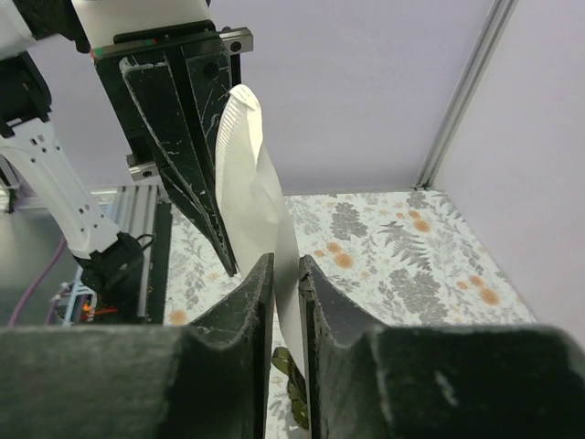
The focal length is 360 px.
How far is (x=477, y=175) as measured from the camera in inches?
32.76

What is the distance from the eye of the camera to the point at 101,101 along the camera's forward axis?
703 mm

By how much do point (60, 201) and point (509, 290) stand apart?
32.69 inches

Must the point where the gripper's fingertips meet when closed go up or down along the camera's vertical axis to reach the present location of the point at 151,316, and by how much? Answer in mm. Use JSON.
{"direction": "down", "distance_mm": 151}

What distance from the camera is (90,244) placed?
512 millimetres

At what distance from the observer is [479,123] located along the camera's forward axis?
2.663 ft

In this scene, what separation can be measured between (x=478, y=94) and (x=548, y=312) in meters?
0.484

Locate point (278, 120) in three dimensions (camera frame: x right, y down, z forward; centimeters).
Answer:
(-2.9, -22.7, 81.0)

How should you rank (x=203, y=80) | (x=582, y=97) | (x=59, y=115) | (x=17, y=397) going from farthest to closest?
1. (x=59, y=115)
2. (x=582, y=97)
3. (x=203, y=80)
4. (x=17, y=397)

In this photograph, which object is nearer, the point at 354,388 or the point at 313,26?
the point at 354,388

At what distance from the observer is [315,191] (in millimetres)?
985

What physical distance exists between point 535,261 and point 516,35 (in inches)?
17.53

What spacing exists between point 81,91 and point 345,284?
2.083ft

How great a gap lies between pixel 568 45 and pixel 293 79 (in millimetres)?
487

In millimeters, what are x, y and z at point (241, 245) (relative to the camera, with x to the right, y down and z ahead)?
(-23, 12, 171)

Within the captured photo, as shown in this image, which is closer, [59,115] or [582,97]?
[582,97]

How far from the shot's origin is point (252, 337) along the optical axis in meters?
0.070

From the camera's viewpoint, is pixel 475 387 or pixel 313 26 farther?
pixel 313 26

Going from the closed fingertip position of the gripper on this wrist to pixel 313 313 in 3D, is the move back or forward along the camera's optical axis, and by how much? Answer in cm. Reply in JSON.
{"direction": "back", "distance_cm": 5.8}

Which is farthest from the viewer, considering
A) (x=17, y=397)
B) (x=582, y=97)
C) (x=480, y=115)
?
(x=480, y=115)

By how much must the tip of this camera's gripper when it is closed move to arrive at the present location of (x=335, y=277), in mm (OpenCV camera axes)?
(93, 97, 576)

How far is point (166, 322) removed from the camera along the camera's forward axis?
2.031 ft

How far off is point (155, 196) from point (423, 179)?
717 millimetres

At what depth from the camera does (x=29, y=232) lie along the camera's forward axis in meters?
0.725

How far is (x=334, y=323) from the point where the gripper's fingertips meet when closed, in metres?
0.071

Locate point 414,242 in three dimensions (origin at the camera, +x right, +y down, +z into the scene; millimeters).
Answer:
(283, 50, 818)

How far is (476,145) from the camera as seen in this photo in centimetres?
82.7
